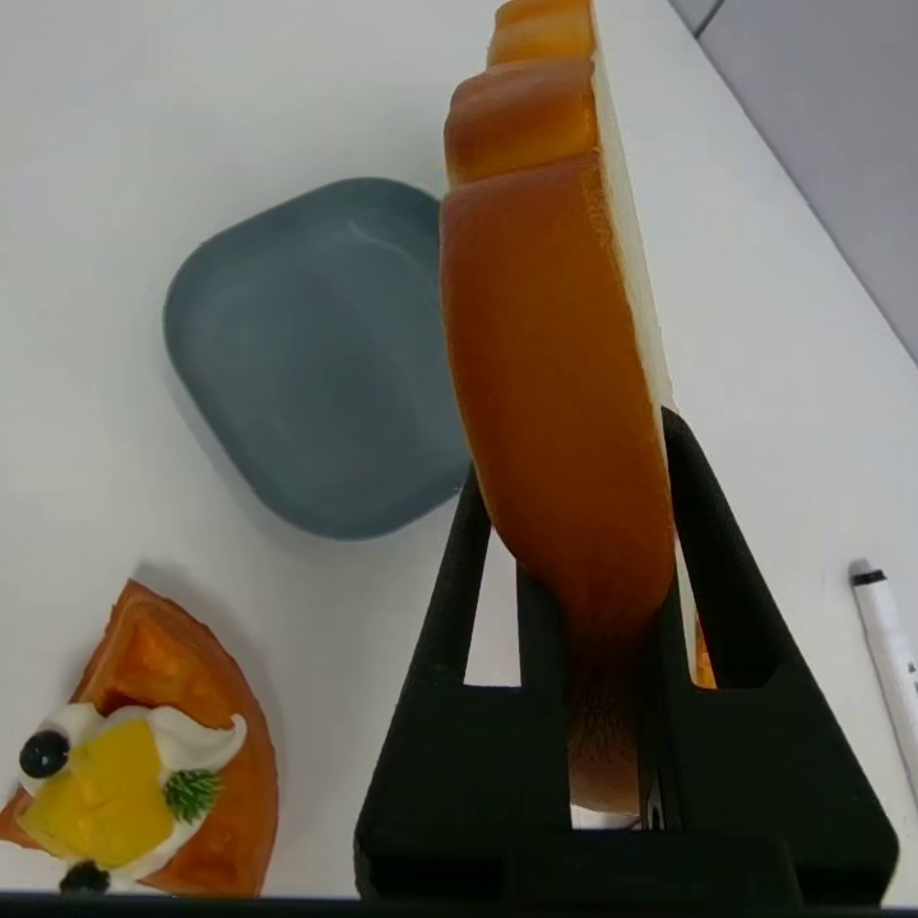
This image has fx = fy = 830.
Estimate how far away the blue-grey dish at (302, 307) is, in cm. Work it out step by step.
Physical size ~ 13.5 cm
Edges: (292, 199), (333, 537)
Size in the image = sqrt((333 - 292)**2 + (537 - 199)**2) = 340 px
Depth = focal length * physical size / size in the image = 830 * 13.5 / 340 = 33.0 cm
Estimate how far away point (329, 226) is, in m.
0.342
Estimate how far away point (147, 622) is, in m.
0.269
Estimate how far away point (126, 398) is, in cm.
31.3
